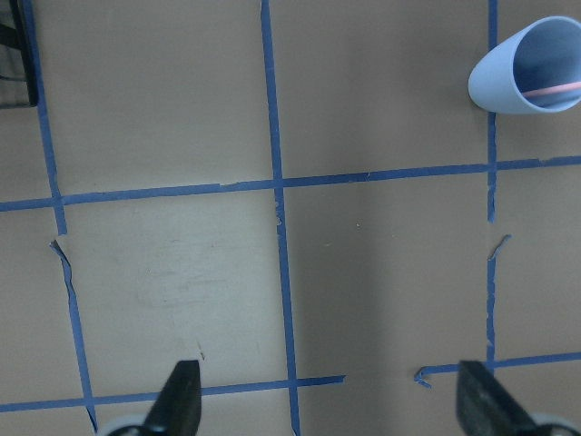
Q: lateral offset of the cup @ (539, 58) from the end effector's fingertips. Estimate: 0.228 metres right.
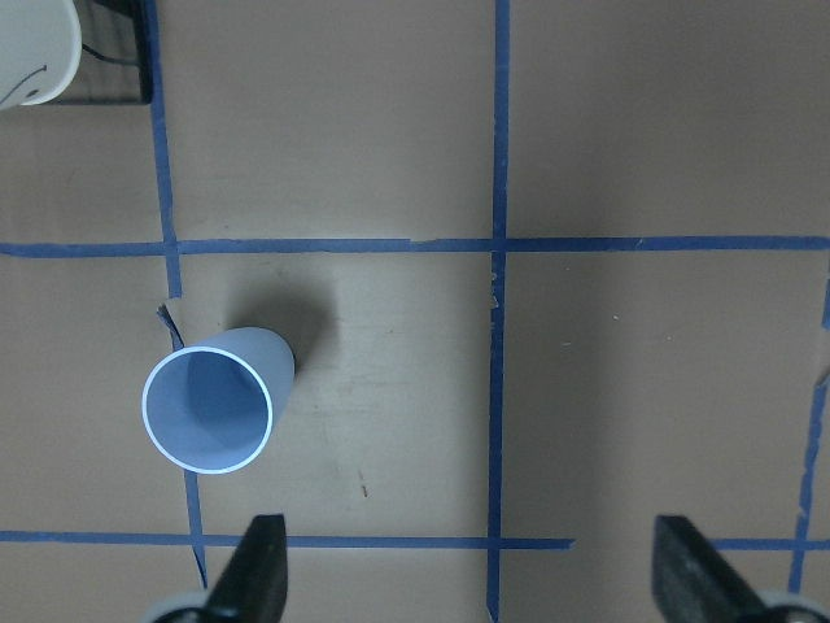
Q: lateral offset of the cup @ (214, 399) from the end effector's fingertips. Estimate: 0.160 metres left.
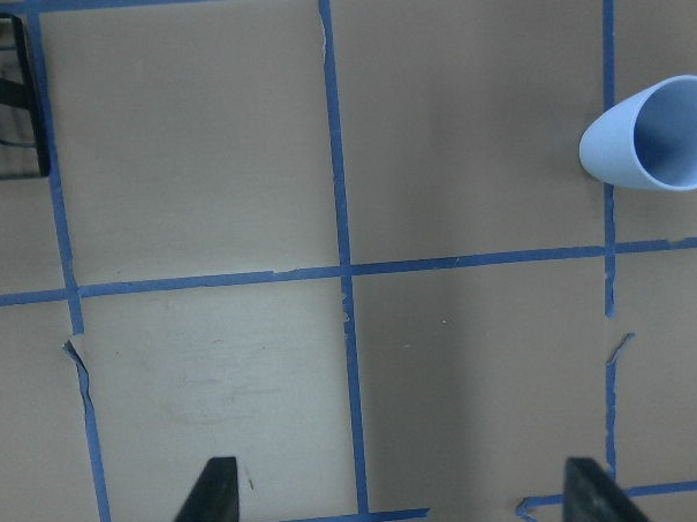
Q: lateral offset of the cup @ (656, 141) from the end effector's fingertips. Estimate: 0.237 metres right.
